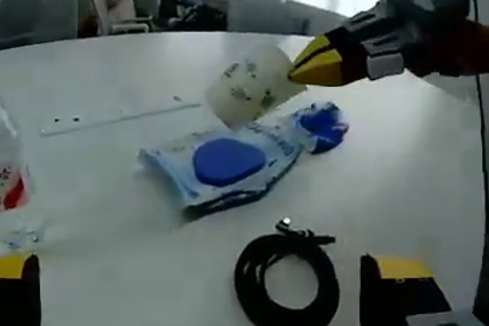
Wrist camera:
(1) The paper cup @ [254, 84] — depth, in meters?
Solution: 0.268m
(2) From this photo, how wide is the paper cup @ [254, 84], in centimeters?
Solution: 5.8cm
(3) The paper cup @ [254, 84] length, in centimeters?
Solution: 8.9cm
